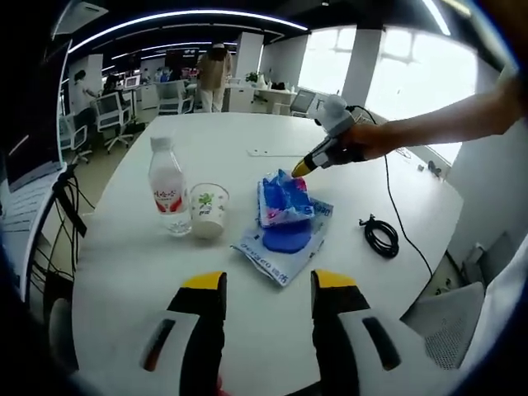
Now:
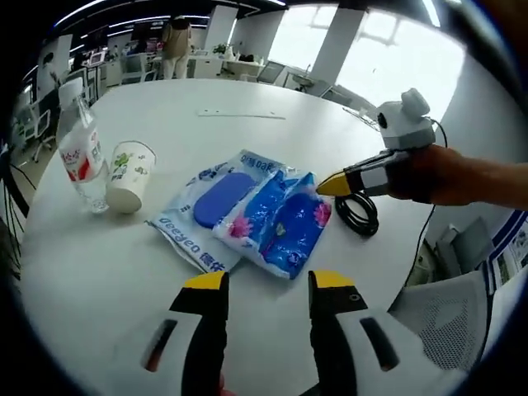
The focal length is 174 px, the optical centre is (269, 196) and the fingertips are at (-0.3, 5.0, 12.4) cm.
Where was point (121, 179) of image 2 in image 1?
[209, 214]
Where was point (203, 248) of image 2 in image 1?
[272, 265]
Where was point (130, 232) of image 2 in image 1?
[213, 253]
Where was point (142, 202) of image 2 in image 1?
[223, 231]
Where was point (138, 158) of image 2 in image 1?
[218, 198]
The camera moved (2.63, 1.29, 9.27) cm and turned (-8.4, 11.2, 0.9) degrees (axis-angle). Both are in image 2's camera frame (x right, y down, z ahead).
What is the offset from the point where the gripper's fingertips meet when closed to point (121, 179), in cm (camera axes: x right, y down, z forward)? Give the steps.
Same point in image 1: (209, 214)
Lens distortion: too large to triangulate
Depth ≈ 14.3 cm
Right of the camera ≈ -16.6 cm
Down from the camera ≈ -1.9 cm
Offset = (right, down, depth) - fingertips = (-16.6, -1.9, 14.3) - (-0.3, 5.0, 12.4) = (-16.3, -6.9, 1.9) cm
Would the fingertips close on that exact spot? no
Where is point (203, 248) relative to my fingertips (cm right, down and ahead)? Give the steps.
Same point in image 1: (272, 265)
Lens distortion: too large to triangulate
Depth ≈ 17.0 cm
Right of the camera ≈ -7.0 cm
Down from the camera ≈ 5.6 cm
Offset = (right, down, depth) - fingertips = (-7.0, 5.6, 17.0) - (-0.3, 5.0, 12.4) = (-6.7, 0.6, 4.6) cm
Would the fingertips close on that exact spot? no
